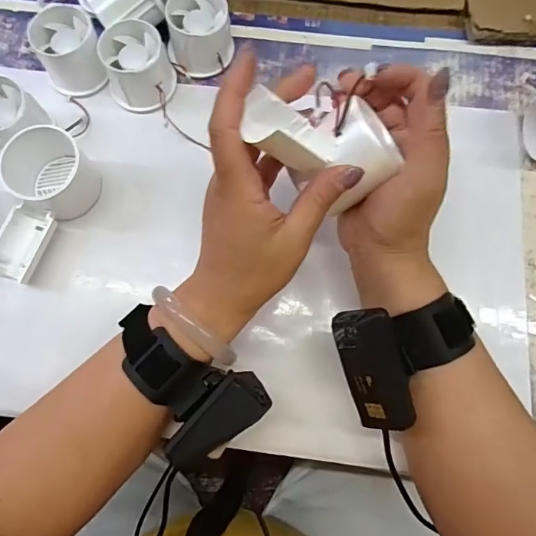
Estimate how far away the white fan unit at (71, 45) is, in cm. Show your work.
Endpoints: (50, 4), (86, 96)
Actual size ≈ 8.5 cm
Size in pixels = √((86 − 50)² + (96 − 4)²) = 99 px
Focal length ≈ 440 px
Distance = focal length × actual size / size in pixels = 440 × 8.5 / 99 = 37.8 cm
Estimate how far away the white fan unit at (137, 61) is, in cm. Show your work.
Endpoints: (118, 22), (155, 110)
Actual size ≈ 8.1 cm
Size in pixels = √((155 − 118)² + (110 − 22)²) = 95 px
Distance = focal length × actual size / size in pixels = 440 × 8.1 / 95 = 37.5 cm
